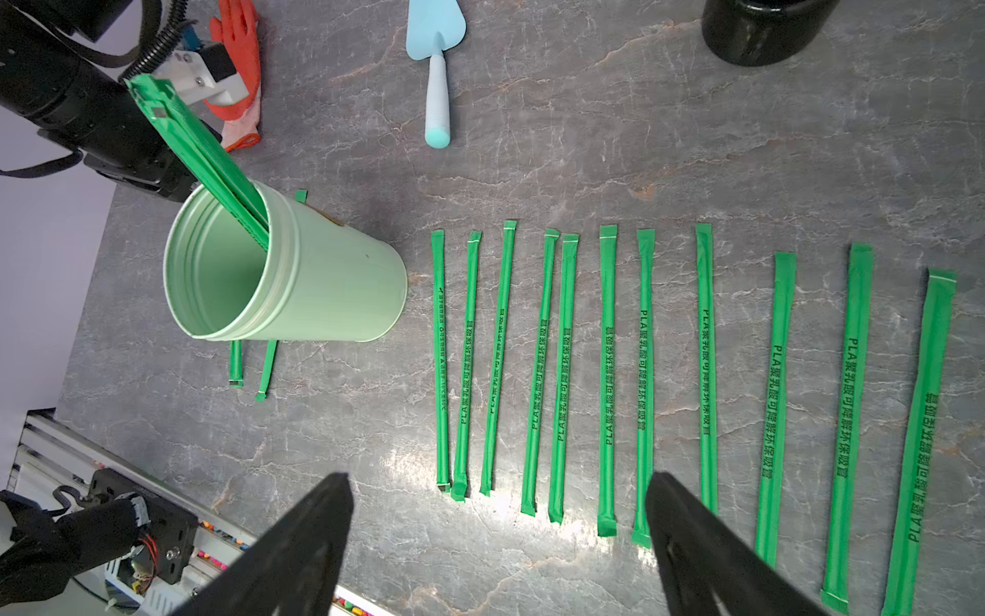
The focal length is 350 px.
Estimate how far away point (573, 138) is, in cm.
32.9
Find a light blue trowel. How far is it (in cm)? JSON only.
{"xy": [436, 22], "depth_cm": 38.3}
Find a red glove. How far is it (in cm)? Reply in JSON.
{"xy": [234, 31], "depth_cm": 48.7}
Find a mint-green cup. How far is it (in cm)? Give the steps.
Position in the image: (323, 287)
Opposite edges: (285, 196), (285, 339)
Apparent span = 339 - 196 = 143 px
Real span ~ 10.0 cm
Depth = focal length * real span / apparent span = 350 * 10.0 / 143 = 24.5 cm
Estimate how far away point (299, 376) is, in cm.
39.2
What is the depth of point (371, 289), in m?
0.318
